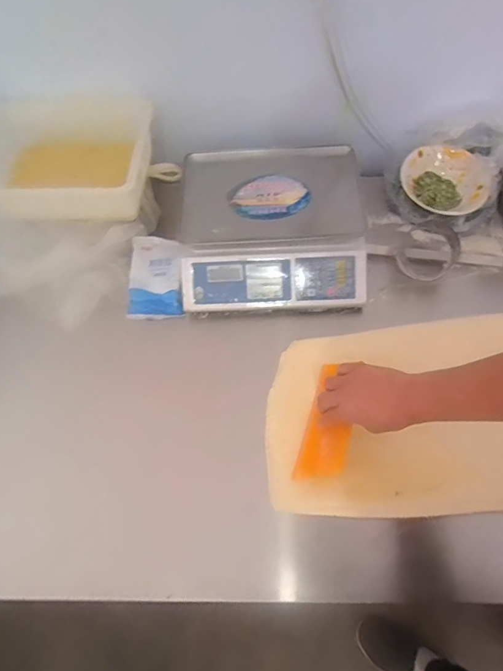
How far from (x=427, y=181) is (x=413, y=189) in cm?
4.6

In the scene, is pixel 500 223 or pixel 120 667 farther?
pixel 120 667

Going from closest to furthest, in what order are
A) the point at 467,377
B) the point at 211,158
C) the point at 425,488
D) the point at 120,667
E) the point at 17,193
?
the point at 467,377 < the point at 425,488 < the point at 17,193 < the point at 211,158 < the point at 120,667

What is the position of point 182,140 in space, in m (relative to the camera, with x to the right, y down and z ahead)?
(-0.148, -0.422, 0.929)

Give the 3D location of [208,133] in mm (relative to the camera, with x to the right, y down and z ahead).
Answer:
(-93, -434, 918)

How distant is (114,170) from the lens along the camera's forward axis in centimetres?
81.2

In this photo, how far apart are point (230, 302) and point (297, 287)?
12.6 cm

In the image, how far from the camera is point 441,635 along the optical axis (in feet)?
4.04

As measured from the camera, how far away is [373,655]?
123.2cm

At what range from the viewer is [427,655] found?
117.4 cm

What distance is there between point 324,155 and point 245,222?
211mm

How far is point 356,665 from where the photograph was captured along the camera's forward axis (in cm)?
123.4

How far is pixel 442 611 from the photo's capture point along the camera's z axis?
1250 millimetres

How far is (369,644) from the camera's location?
1243mm

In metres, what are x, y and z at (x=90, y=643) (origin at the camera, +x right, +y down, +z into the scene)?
(-0.446, 0.853, 1.276)

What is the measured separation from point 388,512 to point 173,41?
2.934 feet

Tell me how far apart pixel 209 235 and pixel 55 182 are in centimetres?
28.5

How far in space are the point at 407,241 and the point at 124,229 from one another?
557 millimetres

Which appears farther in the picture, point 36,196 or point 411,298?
point 411,298

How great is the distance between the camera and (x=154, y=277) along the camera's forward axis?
0.83 m

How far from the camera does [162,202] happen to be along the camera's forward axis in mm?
906

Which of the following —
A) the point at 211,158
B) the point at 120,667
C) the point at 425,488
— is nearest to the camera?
the point at 425,488
